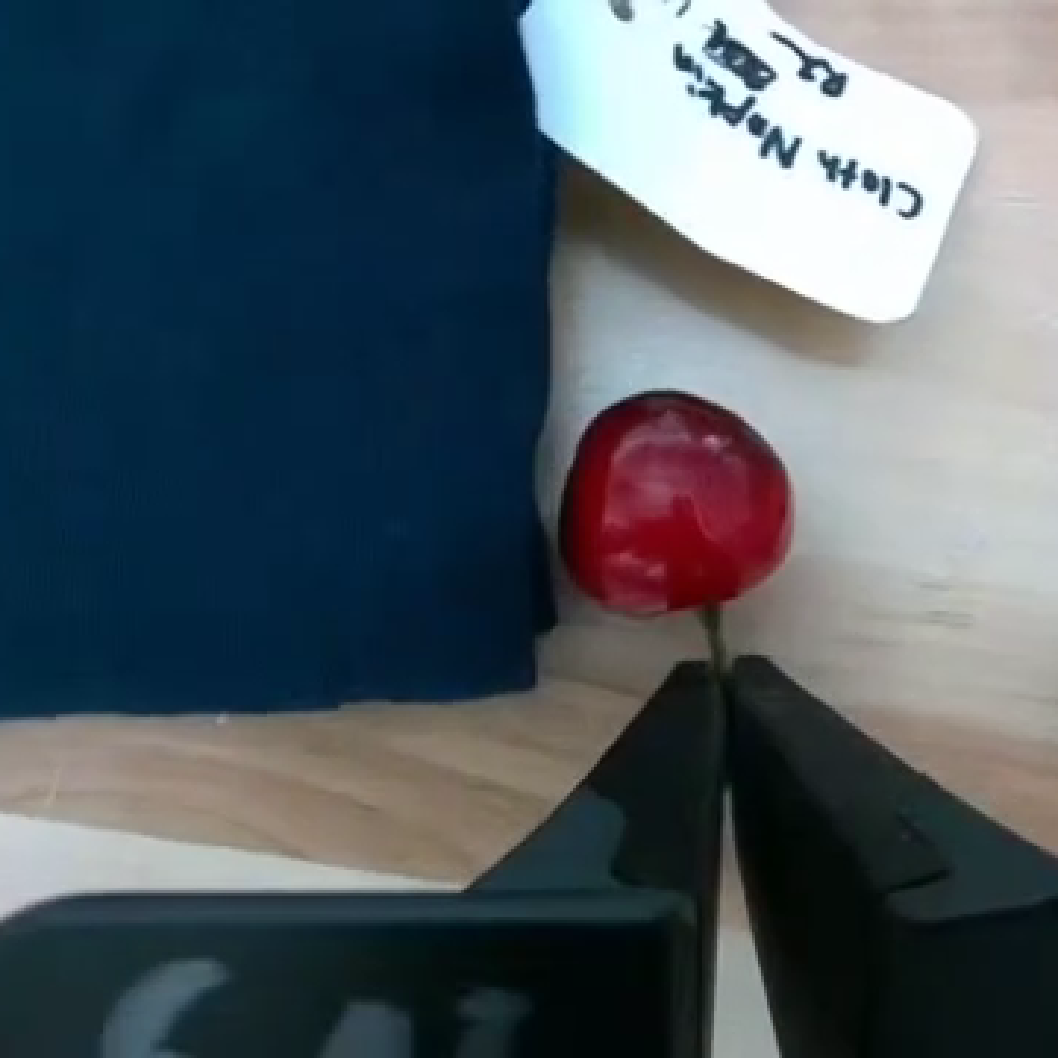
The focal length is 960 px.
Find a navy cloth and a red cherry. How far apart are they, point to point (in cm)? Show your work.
Navy cloth: at (113, 245), depth ≈ 9.9 cm
Red cherry: at (674, 501), depth ≈ 9.6 cm
Gap across the image ≈ 6.4 cm
Depth gap = 9.9 - 9.6 = 0.3 cm
Total distance = √(gap across the image² + depth gap²) = √(6.4² + 0.3²) = 6.4 cm
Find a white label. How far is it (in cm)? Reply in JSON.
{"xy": [792, 157], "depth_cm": 10.3}
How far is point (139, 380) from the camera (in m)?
0.099
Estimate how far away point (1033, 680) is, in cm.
10.9
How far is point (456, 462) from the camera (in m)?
0.093
